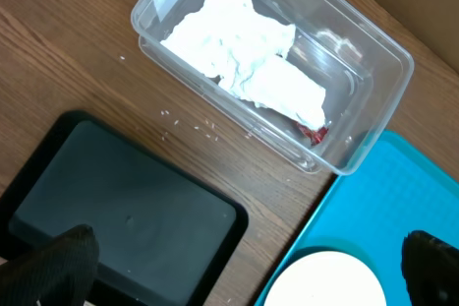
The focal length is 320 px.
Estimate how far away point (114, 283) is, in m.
0.409
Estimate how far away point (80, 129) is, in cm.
41.6
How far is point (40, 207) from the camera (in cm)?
39.9
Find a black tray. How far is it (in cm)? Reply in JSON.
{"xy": [91, 181], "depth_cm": 41.4}
